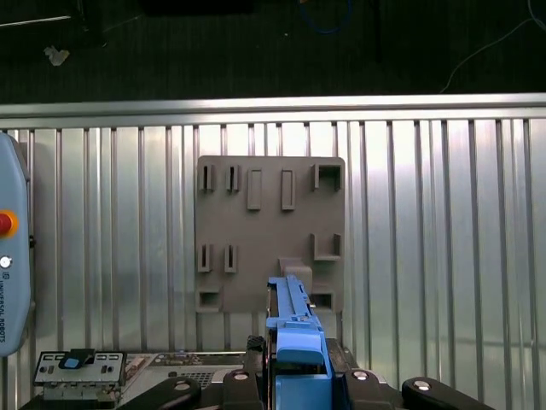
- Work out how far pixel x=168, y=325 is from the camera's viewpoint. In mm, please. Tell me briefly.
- I'd say 476 millimeters.
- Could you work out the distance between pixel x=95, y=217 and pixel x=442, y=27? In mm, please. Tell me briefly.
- Estimated: 1445 millimeters.
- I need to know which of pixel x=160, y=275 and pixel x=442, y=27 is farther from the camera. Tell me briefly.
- Pixel x=442, y=27, I'd say.
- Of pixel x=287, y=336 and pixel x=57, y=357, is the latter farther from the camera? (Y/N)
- Y
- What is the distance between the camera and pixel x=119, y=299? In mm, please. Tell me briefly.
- 477 millimeters.
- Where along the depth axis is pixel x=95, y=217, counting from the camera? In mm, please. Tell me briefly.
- Its depth is about 480 millimeters.
